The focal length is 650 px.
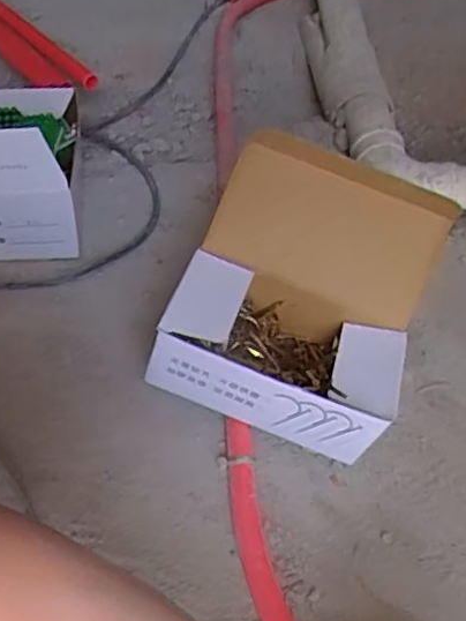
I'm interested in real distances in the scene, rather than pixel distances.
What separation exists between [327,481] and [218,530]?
98 millimetres

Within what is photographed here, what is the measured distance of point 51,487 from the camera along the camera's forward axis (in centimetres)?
49.1

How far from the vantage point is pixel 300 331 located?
0.566m

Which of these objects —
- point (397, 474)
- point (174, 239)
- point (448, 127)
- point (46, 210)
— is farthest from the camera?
point (448, 127)

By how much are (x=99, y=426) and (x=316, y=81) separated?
0.545 m

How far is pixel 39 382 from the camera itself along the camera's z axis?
0.554 meters

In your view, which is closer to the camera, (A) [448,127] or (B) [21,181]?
(B) [21,181]

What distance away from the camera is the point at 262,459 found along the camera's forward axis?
518 mm

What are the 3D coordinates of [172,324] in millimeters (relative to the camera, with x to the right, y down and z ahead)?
(-45, 11, 480)

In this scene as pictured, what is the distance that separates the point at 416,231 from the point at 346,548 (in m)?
0.244

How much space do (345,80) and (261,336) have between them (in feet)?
1.277

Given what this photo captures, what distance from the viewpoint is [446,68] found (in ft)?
3.006

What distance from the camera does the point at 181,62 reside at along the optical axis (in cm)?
92.9

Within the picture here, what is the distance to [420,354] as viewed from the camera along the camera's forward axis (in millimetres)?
617

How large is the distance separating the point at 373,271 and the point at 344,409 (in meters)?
0.120

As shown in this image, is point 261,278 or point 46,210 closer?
point 261,278

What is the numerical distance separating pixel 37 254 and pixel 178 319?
0.227m

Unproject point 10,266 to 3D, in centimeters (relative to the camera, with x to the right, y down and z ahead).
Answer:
(-22.2, -4.4, 63.6)

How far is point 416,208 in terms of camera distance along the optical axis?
51.1 cm

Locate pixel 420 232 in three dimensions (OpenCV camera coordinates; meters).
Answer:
(0.140, -0.058, 0.521)

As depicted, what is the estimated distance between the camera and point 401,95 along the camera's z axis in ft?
2.941

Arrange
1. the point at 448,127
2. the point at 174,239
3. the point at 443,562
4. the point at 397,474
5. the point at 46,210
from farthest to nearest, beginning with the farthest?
the point at 448,127, the point at 174,239, the point at 46,210, the point at 397,474, the point at 443,562

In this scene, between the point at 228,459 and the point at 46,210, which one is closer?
the point at 228,459
